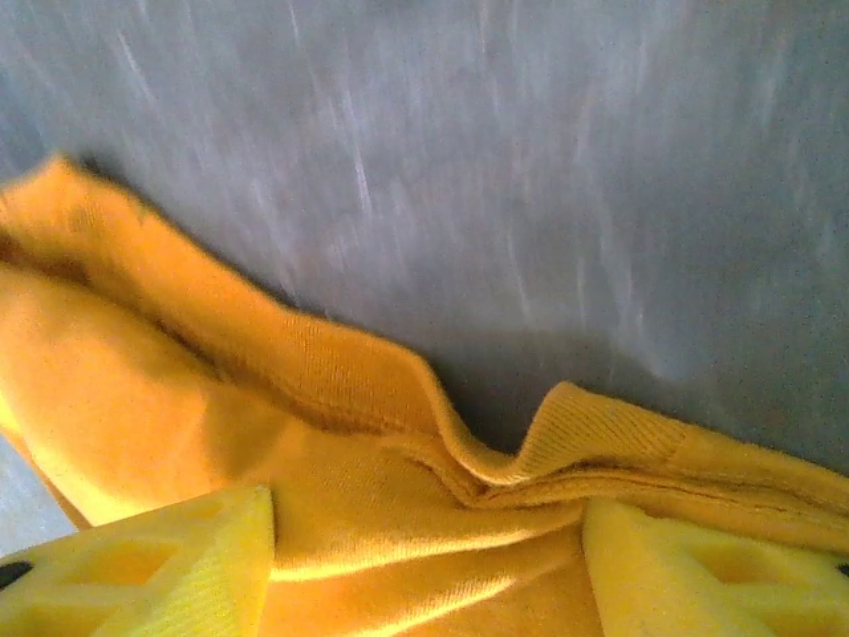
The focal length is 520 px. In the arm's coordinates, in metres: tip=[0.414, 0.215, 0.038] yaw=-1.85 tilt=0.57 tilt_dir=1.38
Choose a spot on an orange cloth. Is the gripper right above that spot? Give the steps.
Orange cloth: pixel (161, 385)
Where the gripper would land: (432, 509)
Offset right in the picture ≈ -0.066 m
Offset up in the picture ≈ 0.006 m
Picture right, in the arm's axes = (cos(yaw), sin(yaw)) = (cos(-1.85), sin(-1.85)) = (-0.276, -0.961)
Picture up, in the arm's axes = (-sin(yaw), cos(yaw)) = (0.961, -0.276)
Move = offset right × picture right + offset up × picture up = -0.066 × (-0.276, -0.961) + 0.006 × (0.961, -0.276) = (0.024, 0.062) m
Goal = tip + move = (0.414, 0.215) + (0.024, 0.062) = (0.438, 0.277) m
Length of the move = √(0.024² + 0.062²) = 0.066 m
Lined up (within 0.02 m)? 0.066 ≥ 0.02, so no
